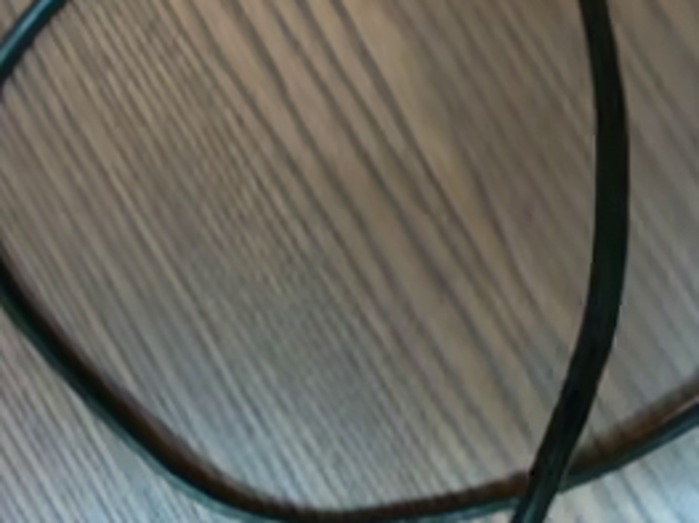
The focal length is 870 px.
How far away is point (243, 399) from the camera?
21.4 centimetres

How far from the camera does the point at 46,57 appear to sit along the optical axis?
22.3 centimetres

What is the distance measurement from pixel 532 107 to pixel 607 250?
0.121 feet

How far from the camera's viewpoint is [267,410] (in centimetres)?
21.2

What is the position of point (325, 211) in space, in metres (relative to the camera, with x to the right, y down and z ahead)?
(-0.005, -0.012, 0.207)

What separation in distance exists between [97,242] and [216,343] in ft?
0.123

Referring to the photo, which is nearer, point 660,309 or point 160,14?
point 660,309

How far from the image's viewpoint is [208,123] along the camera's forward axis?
0.214 metres

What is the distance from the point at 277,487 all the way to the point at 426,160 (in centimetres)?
8.5

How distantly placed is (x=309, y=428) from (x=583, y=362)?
6.7cm

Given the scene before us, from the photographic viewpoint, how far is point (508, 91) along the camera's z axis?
0.195 metres

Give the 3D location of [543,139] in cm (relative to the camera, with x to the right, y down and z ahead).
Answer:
(4.4, -2.8, 19.4)

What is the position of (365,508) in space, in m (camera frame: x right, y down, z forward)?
(0.004, 0.058, 0.207)

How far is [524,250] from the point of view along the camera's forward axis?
0.642 ft

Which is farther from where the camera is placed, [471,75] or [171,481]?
[171,481]

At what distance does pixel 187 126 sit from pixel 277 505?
0.303 ft

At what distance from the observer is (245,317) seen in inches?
8.39

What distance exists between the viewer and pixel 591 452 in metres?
0.193

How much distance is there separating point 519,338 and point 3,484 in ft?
0.431

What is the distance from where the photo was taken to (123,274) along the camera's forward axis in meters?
0.220
